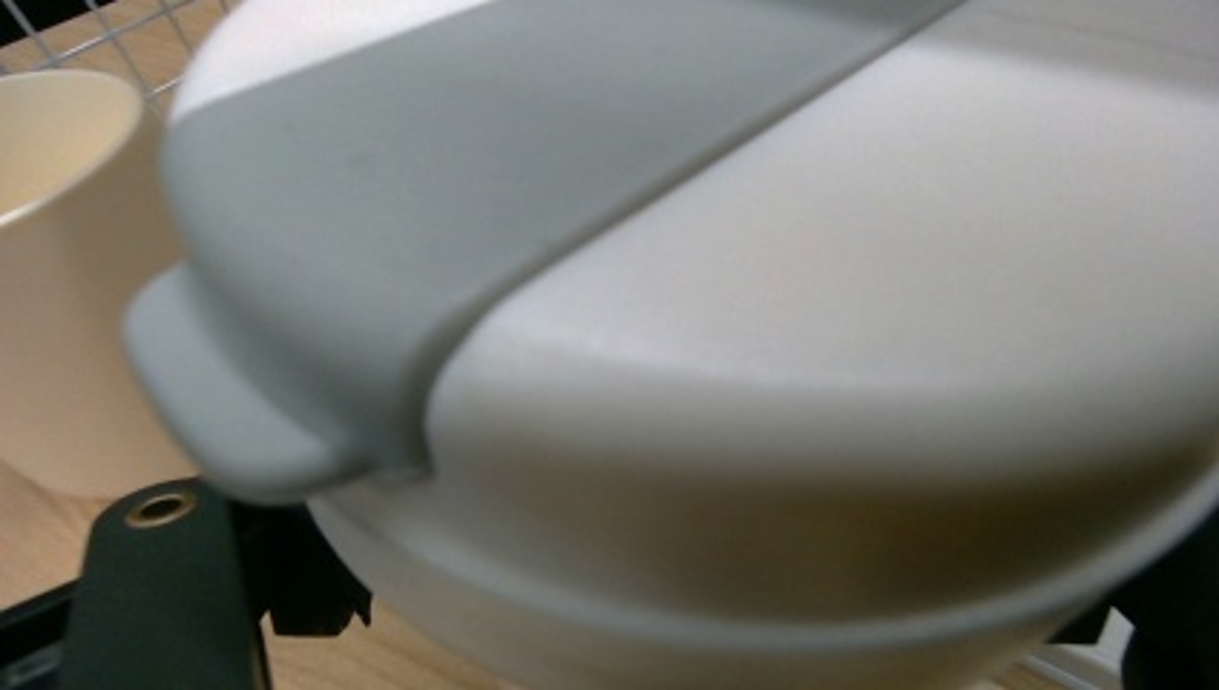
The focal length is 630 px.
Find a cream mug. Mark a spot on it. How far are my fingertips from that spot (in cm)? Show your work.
Where the fingertips would meet: at (658, 381), depth ≈ 11.2 cm
Cream mug: at (87, 231), depth ≈ 13.1 cm
Ahead = object depth - fingertip depth = 13.1 - 11.2 = 1.9 cm
Right of the fingertips ≈ -11.9 cm
Down from the fingertips ≈ -3.0 cm
Distance = √(ahead² + right² + down²) = √(1.9² + (-11.9)² + (-3.0)²) = 12.4 cm
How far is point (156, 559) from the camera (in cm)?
6.6
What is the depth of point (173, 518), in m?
0.071
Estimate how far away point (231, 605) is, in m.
0.060
